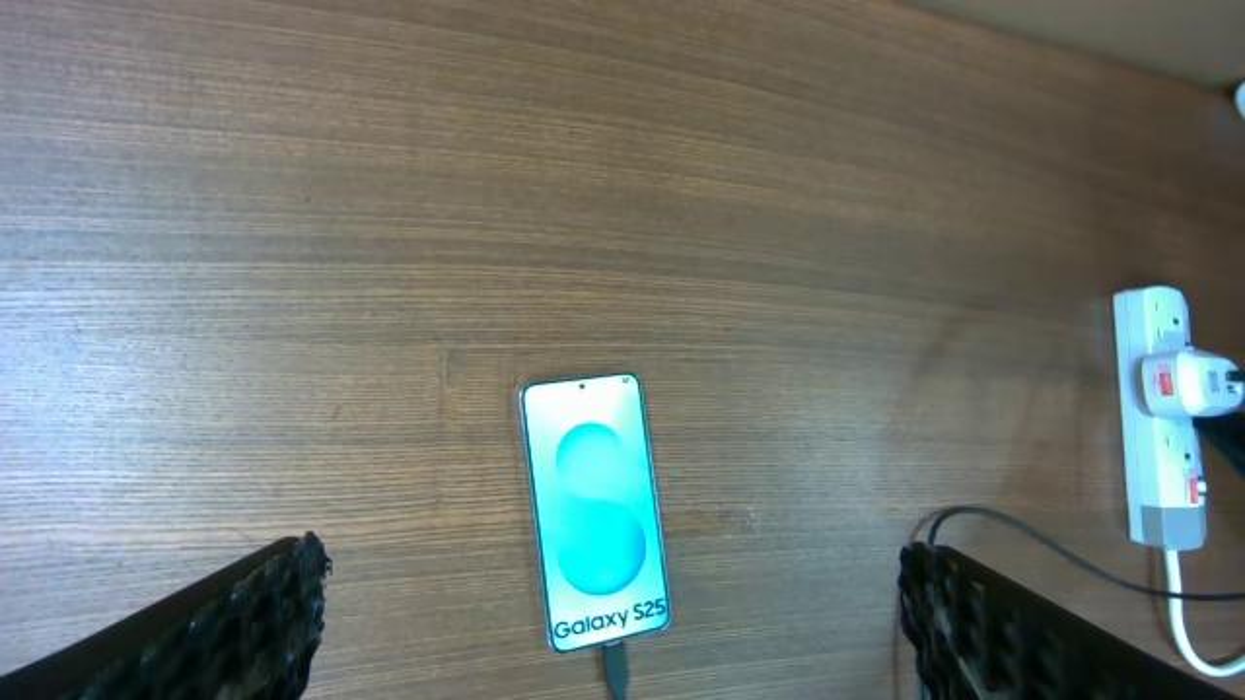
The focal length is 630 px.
The phone seen at [586, 420] — how long is it?
1) 43 millimeters
2) 78 millimeters
3) 142 millimeters
Answer: 3
Would you mind estimating how wide the phone seen at [586, 420] is?
1) 134 millimeters
2) 261 millimeters
3) 68 millimeters
4) 35 millimeters
Answer: 3
Camera-to-socket seen at [1152, 310] range?
1) 493 millimeters
2) 725 millimeters
3) 335 millimeters
Answer: 1
